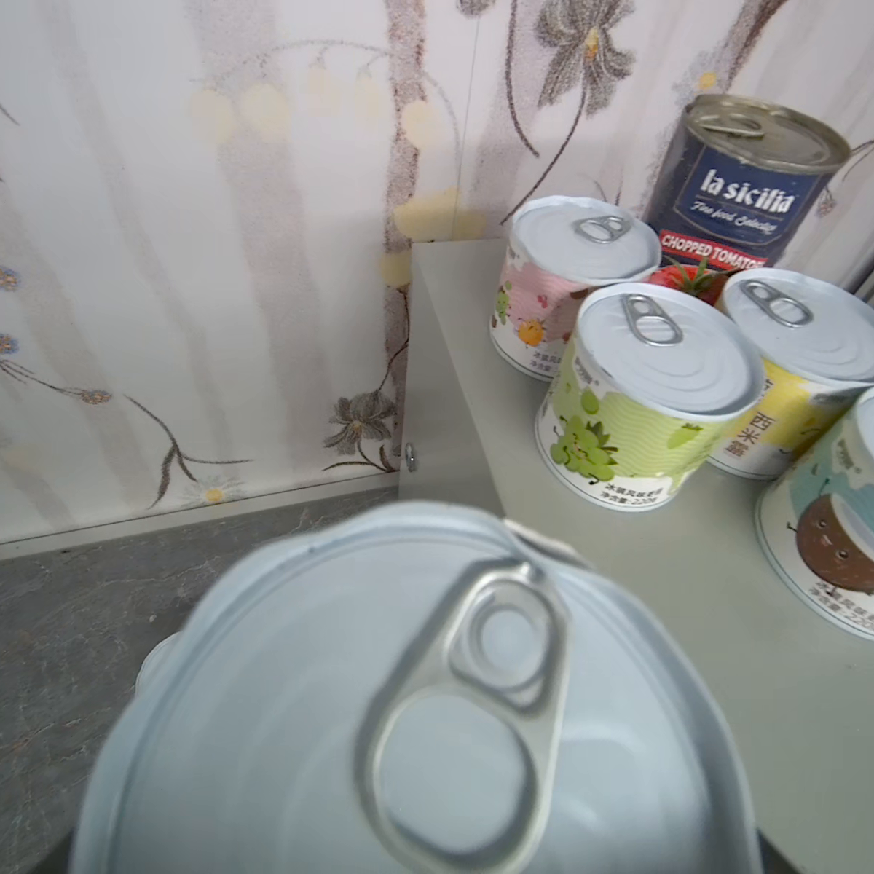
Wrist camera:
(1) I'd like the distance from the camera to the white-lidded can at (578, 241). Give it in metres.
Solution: 0.242 m
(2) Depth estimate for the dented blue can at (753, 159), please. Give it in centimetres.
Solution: 20.8 cm
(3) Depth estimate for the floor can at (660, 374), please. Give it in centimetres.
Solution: 18.9 cm
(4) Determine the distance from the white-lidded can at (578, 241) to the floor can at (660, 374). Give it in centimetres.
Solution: 8.7 cm
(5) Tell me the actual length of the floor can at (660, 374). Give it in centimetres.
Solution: 9.6 cm
